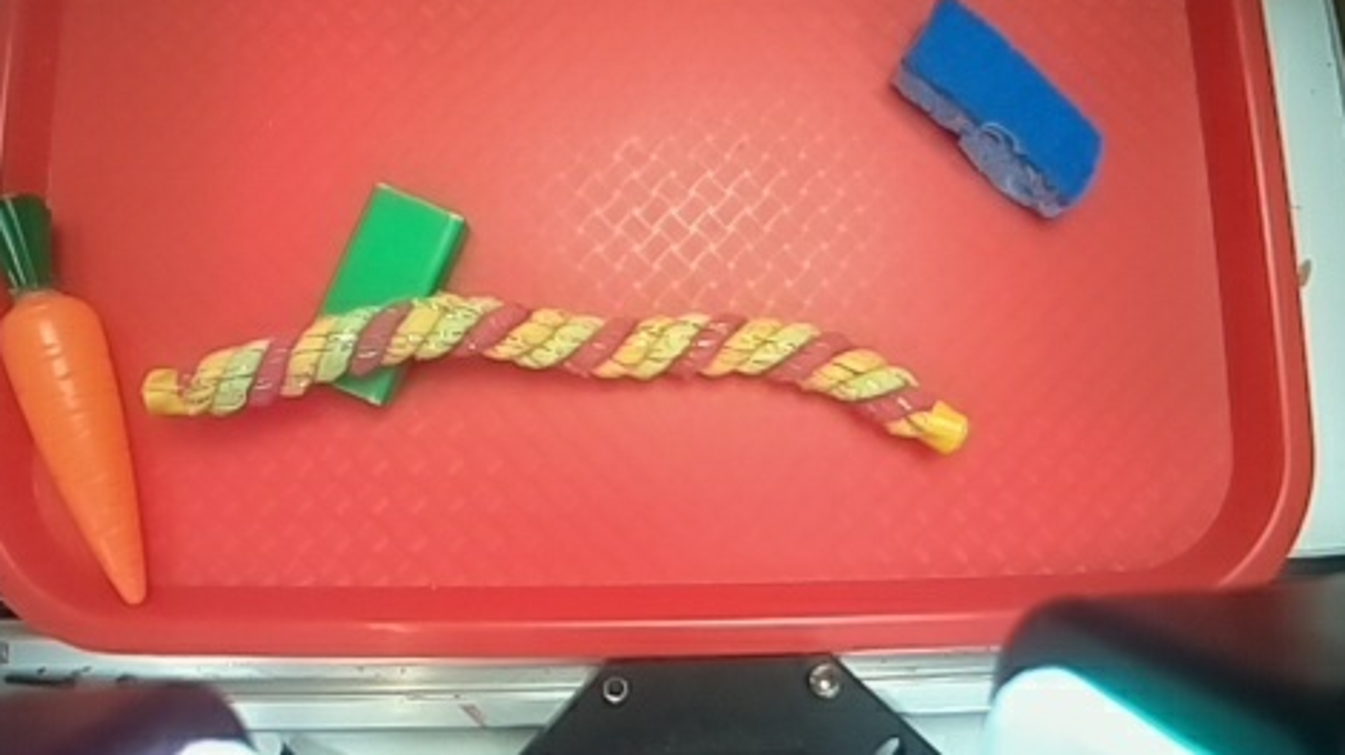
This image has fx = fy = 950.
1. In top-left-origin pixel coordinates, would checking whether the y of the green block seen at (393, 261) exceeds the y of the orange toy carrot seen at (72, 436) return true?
no
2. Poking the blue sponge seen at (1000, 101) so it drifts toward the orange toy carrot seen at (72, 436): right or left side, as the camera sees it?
right
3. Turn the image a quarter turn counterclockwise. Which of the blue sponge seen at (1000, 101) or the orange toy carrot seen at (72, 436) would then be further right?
the orange toy carrot
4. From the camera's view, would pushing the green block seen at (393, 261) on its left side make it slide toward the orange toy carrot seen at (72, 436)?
no
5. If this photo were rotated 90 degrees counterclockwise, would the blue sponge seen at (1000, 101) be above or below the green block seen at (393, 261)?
above
